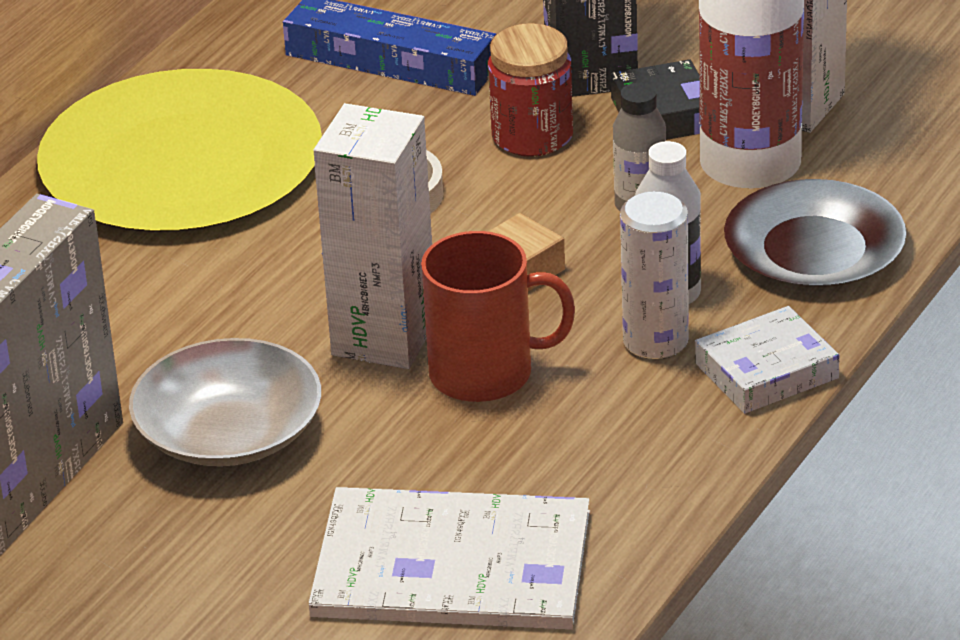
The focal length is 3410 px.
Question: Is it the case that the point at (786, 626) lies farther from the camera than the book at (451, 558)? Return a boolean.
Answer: True

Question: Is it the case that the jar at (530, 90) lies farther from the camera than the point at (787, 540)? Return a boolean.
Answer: False

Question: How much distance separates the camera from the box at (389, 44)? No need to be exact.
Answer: Around 3.1 metres.

